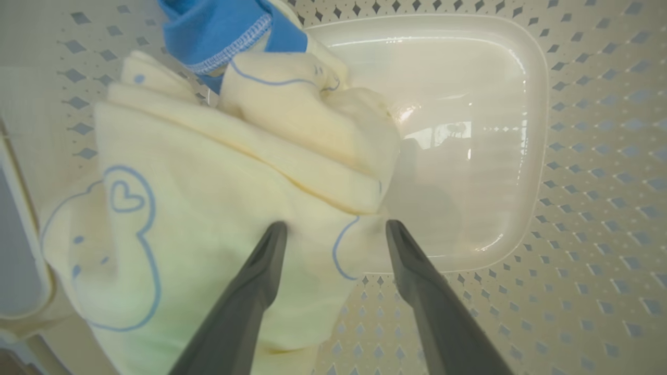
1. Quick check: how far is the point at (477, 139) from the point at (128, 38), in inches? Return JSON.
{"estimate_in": 9.6}
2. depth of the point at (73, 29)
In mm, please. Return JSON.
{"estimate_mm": 123}
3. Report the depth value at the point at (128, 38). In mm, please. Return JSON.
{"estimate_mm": 146}
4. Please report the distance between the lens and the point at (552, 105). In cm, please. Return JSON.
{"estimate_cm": 18.4}
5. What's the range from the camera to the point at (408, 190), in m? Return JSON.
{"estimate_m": 0.210}
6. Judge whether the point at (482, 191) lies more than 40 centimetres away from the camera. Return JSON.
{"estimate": false}
